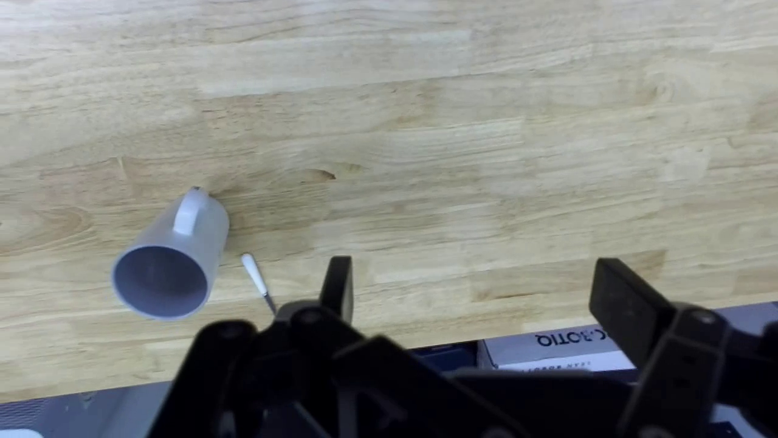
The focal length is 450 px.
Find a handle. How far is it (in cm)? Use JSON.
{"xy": [196, 198], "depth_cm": 40.9}
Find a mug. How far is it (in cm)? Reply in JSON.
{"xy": [163, 272], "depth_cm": 46.7}
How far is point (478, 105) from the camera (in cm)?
48.8
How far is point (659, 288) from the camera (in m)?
0.643
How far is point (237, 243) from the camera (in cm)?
53.4
